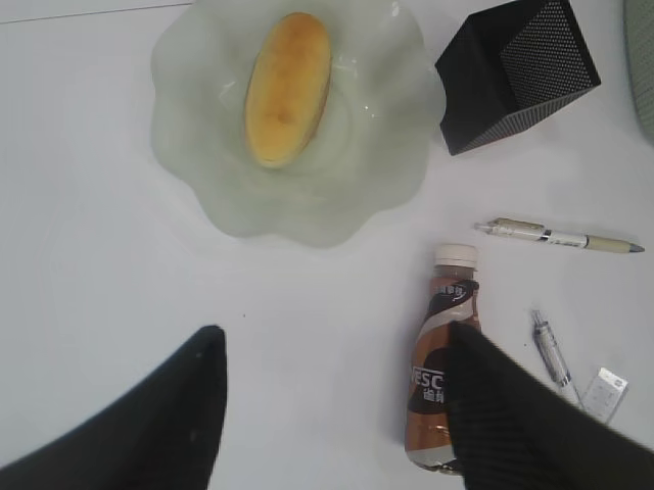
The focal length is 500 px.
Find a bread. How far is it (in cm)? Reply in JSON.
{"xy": [289, 84], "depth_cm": 35.8}
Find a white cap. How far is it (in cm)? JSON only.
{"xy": [451, 254], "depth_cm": 38.3}
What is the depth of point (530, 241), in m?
0.431
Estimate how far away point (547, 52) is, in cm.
36.7
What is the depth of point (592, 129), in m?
0.446
